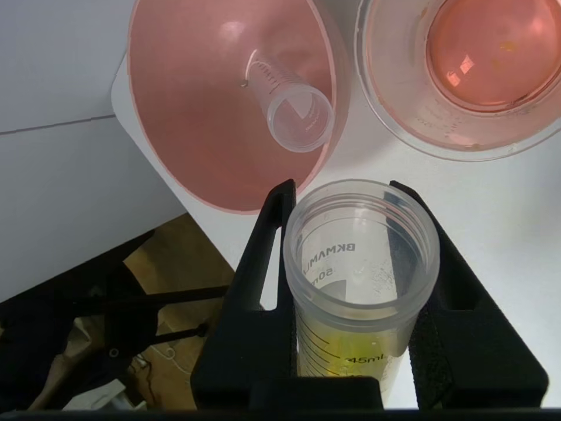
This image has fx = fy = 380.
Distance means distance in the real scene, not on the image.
Q1. Judging from the image, how far is pixel 108,273 from pixel 494,108? A rough figure will do.
A1. 102 centimetres

Q2. Judging from the image, how far is pixel 499,276 from pixel 72,135? A rough figure will do.
A2. 40 centimetres

Q3. Judging from the image, how far is pixel 46,361 from pixel 51,157? A rough figure will do.
A3. 70 centimetres

Q4. I want to know how far pixel 72,135 is from the camera. A rough figure will do.
A4. 39 centimetres

